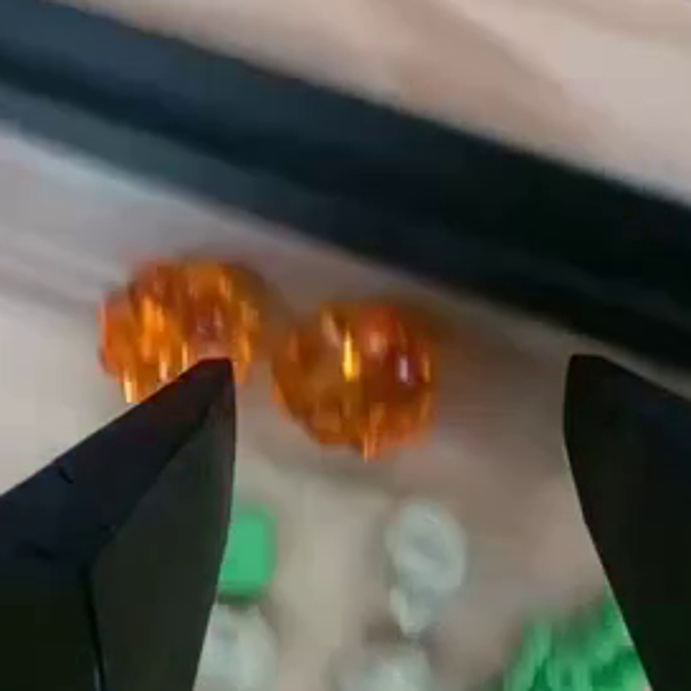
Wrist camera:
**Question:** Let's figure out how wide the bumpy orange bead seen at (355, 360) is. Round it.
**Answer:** 2 centimeters

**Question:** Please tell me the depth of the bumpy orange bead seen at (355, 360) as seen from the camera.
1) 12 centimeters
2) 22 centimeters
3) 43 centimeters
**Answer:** 1)

